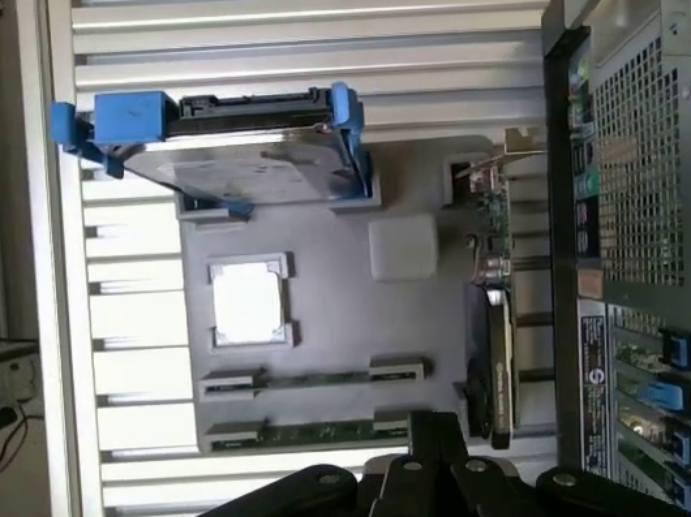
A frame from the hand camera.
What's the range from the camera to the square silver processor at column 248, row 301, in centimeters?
around 33.7 cm

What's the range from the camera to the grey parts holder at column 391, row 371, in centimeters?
around 33.2 cm

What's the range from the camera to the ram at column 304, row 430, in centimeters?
around 34.4 cm

